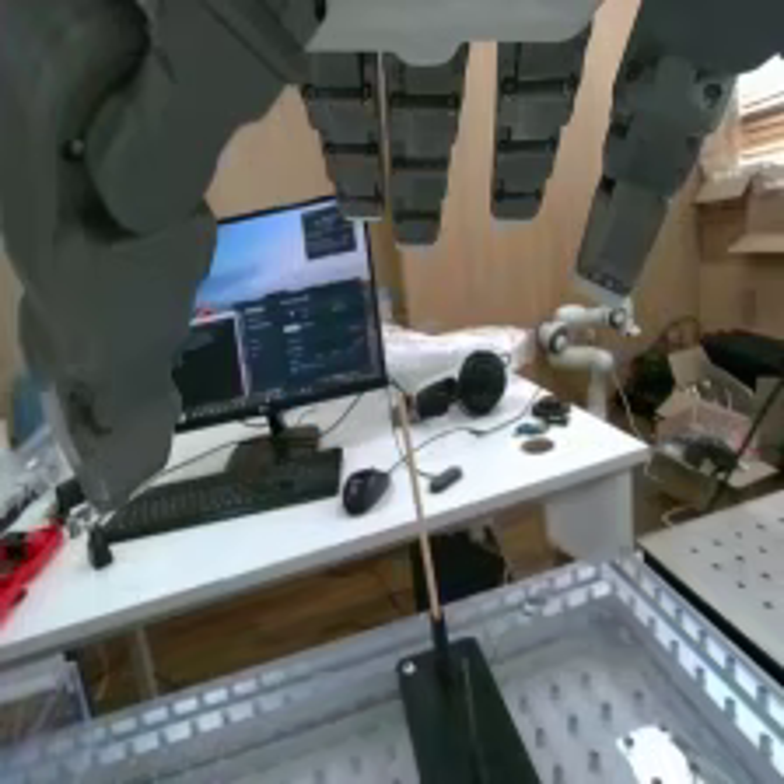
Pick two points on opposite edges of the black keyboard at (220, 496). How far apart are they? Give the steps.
Real size ≈ 43.0 cm
Endpoints: (110, 520), (339, 471)
Apparent size = √((339 − 110)² + (520 − 471)²) = 234 px
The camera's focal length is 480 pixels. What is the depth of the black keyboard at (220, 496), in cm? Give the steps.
Depth = focal length × real size / apparent size = 480 × 43.0 / 234 = 88.2 cm
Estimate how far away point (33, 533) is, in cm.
84.6
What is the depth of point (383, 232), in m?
2.772
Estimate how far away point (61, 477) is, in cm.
103.5
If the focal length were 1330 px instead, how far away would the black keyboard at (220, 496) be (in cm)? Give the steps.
Depth = focal length × real size / apparent size = 1330 × 43.0 / 234 = 244.4 cm
